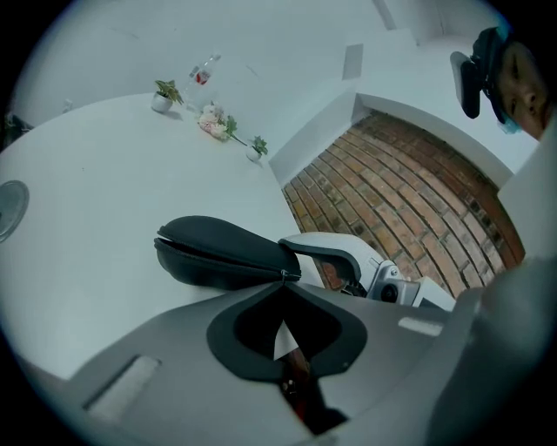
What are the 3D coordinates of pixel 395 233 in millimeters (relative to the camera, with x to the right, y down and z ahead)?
(403, 48, 372)

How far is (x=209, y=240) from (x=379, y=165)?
2.213 ft

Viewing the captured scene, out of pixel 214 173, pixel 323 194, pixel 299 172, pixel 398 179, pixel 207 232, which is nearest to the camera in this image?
pixel 207 232

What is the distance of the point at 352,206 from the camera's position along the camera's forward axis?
1.691 ft

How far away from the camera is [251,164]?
1.535 ft

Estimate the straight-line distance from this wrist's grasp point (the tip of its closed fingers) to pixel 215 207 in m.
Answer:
0.164

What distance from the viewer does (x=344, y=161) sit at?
0.609 meters

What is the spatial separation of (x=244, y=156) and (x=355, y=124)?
70.0cm

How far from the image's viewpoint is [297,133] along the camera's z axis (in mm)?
631

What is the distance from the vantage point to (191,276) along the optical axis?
3.90 inches

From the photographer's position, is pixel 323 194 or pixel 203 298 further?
pixel 323 194

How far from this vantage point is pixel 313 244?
5.24 inches

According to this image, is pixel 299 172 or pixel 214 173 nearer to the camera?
pixel 214 173

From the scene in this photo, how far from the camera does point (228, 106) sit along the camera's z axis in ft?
1.748

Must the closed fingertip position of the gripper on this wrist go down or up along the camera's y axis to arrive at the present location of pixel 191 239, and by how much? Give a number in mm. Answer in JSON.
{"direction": "up", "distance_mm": 37}

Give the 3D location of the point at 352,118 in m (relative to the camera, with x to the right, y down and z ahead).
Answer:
(0.424, -0.599, 0.610)

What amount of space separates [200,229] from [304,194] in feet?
2.170

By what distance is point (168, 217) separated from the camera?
5.04 inches

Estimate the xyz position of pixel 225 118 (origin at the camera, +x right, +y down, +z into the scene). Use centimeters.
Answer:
(-19.2, -35.2, 37.3)

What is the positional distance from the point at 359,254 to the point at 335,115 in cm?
80.6

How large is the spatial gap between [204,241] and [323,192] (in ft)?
2.048

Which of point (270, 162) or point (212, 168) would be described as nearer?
point (212, 168)

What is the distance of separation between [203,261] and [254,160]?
19.20 inches

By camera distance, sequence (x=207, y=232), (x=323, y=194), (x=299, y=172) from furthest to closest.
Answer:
(x=299, y=172)
(x=323, y=194)
(x=207, y=232)

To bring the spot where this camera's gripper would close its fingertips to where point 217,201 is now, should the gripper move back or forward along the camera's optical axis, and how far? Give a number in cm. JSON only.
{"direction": "forward", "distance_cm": 10.2}

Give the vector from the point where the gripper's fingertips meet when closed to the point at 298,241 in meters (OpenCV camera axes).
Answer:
(0.011, -0.029, 0.028)

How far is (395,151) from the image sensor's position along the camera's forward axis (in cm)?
43.8
